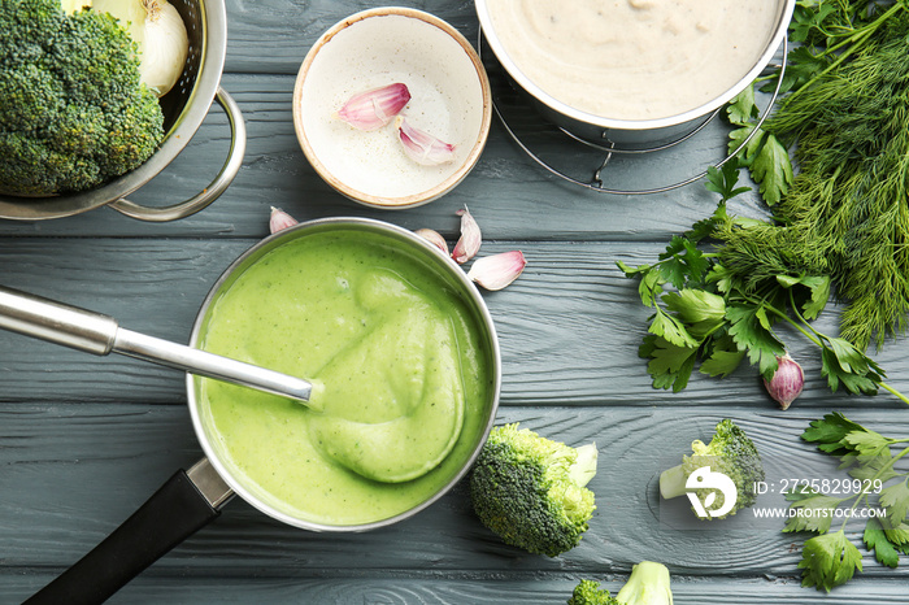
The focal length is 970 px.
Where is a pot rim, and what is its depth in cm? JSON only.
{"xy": [329, 227], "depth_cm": 50.7}
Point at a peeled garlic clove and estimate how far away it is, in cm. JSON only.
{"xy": [374, 107], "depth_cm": 54.2}
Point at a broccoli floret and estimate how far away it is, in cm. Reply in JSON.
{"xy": [533, 490], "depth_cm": 52.0}
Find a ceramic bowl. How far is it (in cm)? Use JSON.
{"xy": [426, 109], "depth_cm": 55.5}
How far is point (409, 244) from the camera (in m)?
0.508
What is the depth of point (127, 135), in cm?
45.1
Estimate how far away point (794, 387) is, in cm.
55.3
